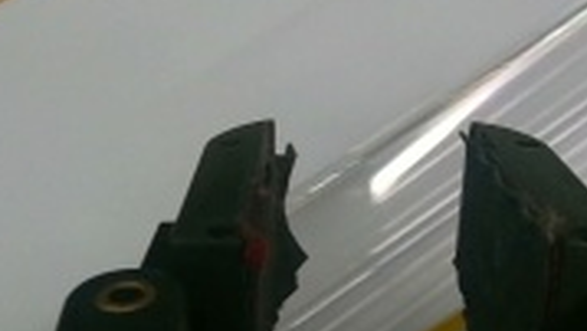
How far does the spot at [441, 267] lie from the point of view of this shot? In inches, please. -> 9.0
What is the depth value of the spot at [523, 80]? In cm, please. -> 25.2
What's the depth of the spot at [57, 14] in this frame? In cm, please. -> 29.8
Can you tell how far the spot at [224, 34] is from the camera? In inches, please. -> 11.0
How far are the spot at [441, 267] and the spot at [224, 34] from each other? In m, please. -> 0.124
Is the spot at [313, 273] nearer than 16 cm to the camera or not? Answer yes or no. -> No
